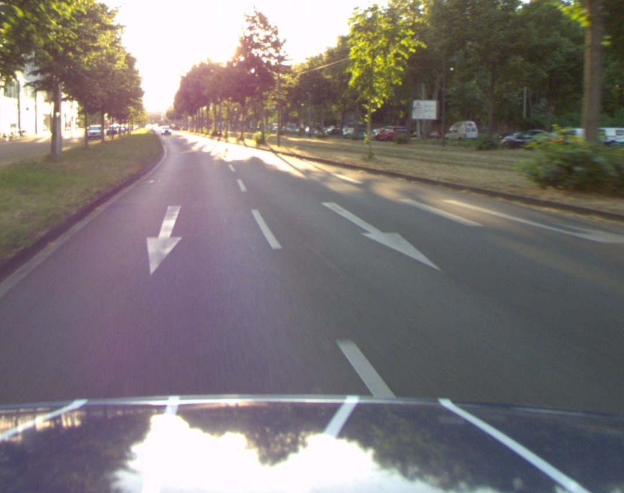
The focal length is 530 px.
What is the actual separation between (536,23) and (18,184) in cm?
2835

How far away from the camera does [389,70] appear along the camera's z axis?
19964 millimetres

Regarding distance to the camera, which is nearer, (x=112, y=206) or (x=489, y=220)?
(x=489, y=220)

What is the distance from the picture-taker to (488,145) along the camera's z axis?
32.8 meters

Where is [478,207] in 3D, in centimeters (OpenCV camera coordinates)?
(298, -84, 1135)

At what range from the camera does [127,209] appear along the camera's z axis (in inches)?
406

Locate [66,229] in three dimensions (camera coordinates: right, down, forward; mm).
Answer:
(-3796, -179, 7644)

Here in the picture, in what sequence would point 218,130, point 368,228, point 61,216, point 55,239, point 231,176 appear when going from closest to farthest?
point 55,239, point 61,216, point 368,228, point 231,176, point 218,130

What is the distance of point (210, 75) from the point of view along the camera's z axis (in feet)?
182

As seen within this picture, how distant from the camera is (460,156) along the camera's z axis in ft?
93.9

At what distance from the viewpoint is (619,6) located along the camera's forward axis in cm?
2308

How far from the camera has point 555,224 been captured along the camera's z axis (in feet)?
32.3

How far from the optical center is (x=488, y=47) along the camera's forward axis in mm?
29137

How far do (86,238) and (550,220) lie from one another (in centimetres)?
765

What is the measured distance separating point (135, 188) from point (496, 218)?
8.65 metres

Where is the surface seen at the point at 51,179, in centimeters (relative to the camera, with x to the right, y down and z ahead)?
(-696, -163, 1297)

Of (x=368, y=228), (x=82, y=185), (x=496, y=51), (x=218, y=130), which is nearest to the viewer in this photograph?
(x=368, y=228)

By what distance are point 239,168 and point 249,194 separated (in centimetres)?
746

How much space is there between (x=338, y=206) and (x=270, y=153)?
62.2 feet

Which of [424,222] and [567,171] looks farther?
[567,171]

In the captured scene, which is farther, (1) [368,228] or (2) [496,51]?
(2) [496,51]

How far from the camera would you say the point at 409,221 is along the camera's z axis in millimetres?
9607

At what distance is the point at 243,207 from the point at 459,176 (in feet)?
24.9
